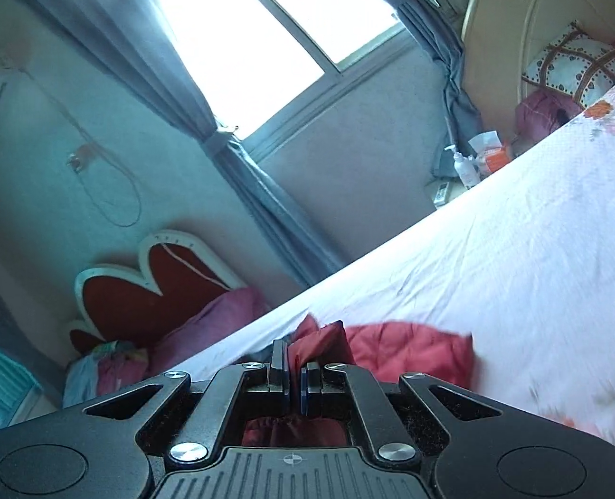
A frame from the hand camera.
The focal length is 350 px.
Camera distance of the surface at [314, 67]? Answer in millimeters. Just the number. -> 1221
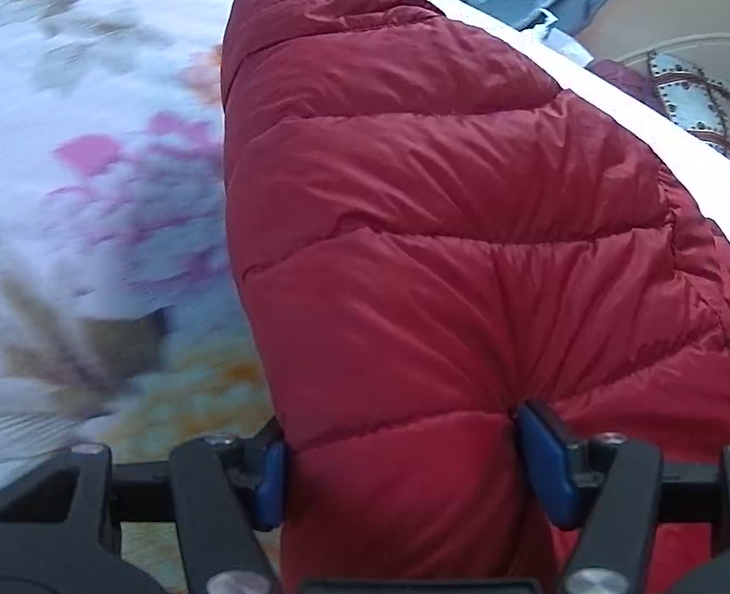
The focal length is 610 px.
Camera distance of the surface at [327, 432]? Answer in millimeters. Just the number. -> 128
